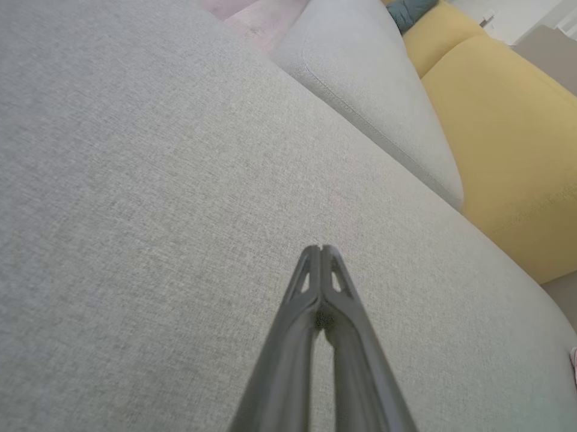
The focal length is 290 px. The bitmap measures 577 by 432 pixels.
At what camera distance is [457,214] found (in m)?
0.47

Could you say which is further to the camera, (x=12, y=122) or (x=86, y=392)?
(x=12, y=122)

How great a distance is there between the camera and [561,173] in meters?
0.58

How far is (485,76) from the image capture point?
3.294 ft

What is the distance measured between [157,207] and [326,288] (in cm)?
12.4

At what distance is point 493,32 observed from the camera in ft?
5.53

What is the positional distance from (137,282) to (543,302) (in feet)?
2.17

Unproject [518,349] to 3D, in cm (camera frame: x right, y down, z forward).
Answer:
(26.8, 15.6, 30.4)

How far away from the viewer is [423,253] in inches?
11.70

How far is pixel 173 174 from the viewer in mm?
186

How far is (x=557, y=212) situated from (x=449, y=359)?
59.1 cm

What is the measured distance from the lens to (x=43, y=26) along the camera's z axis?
203 millimetres

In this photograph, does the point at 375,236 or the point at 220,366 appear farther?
the point at 375,236

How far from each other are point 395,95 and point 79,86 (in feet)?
2.19

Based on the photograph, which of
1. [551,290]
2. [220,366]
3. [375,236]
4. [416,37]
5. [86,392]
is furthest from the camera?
[416,37]

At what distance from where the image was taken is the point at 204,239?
173mm

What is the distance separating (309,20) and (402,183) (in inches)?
25.41

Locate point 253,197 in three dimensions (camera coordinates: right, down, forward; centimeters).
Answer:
(-2.4, -1.3, 21.0)

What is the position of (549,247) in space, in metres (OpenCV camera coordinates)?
(0.631, 0.075, 0.633)

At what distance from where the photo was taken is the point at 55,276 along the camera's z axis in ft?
0.42

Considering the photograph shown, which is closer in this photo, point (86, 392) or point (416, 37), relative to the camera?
point (86, 392)

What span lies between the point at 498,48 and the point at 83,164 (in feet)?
4.82

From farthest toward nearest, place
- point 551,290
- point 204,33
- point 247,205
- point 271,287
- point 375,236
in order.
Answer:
point 551,290
point 204,33
point 375,236
point 247,205
point 271,287
